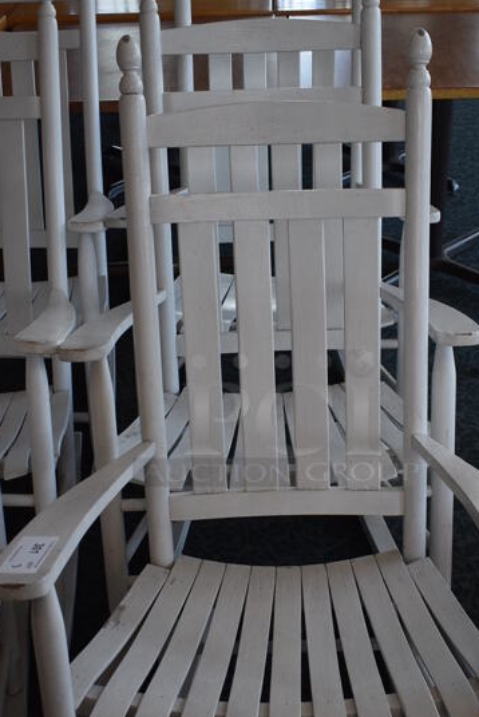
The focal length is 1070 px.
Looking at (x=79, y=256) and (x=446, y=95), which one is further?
(x=446, y=95)

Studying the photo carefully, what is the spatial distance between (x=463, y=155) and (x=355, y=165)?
254 centimetres

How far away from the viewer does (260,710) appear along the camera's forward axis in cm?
129

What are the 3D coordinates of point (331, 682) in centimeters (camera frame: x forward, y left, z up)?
(133, -12, -41)

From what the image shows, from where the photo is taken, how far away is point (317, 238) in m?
1.54

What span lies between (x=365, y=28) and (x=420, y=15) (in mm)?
1133

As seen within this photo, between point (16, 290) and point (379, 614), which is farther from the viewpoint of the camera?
point (16, 290)

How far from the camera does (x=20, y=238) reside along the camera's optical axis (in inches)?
77.1

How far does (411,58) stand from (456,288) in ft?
6.35

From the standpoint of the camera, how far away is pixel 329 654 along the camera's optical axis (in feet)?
4.53

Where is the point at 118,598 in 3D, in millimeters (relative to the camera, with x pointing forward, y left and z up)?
(1618, 184, -365)

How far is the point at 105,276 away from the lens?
225 centimetres

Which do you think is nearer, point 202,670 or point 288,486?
point 202,670

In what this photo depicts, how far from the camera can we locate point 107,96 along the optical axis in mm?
2535

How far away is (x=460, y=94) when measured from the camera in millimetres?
2465

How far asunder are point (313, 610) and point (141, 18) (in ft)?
4.05

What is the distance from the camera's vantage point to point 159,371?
5.20ft

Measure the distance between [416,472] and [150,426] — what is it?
399 mm

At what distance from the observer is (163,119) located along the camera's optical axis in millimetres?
1548

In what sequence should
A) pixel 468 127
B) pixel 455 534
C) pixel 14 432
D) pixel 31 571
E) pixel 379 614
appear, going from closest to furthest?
pixel 31 571 < pixel 379 614 < pixel 14 432 < pixel 455 534 < pixel 468 127

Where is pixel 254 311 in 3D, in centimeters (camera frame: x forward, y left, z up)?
(158, -2, 7)

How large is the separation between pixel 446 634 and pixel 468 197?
3.00 m

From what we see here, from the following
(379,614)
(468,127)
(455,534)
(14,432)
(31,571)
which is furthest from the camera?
(468,127)
